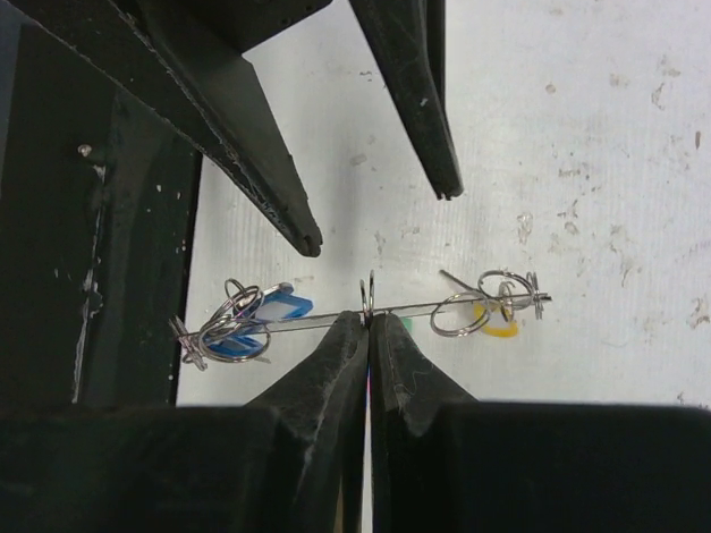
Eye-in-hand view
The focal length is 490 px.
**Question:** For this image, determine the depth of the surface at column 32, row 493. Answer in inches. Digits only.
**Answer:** 1.2

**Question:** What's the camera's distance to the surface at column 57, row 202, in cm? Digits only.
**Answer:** 34.6

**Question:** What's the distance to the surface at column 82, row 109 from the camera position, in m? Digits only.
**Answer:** 0.350

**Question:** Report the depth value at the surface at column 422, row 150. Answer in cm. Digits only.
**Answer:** 13.2

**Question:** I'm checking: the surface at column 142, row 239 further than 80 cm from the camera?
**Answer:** No

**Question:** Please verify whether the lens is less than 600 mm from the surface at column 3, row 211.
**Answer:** Yes

